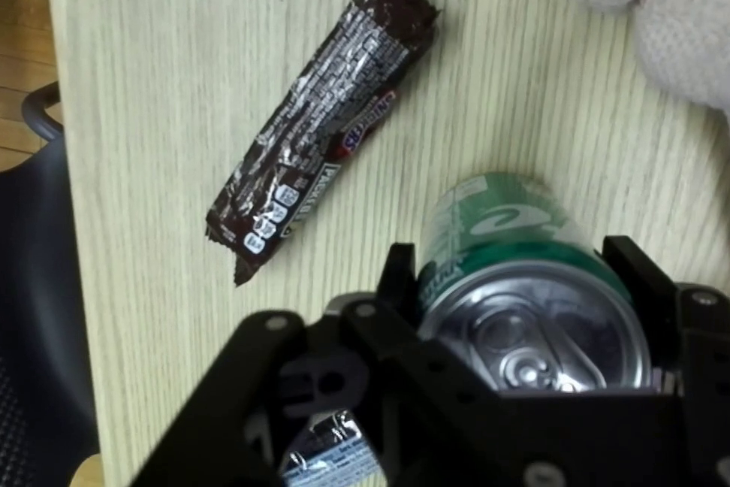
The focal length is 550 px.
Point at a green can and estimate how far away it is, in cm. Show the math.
Location: (524, 297)
Edge pixels: (419, 282), (620, 282)
Size in the image = 620 − 419 = 201 px
Real size ≈ 5.0 cm
Depth = focal length × real size / size in the image = 550 × 5.0 / 201 = 13.7 cm
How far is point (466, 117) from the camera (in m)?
0.218
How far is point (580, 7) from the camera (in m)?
0.202
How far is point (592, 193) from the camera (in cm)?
22.2
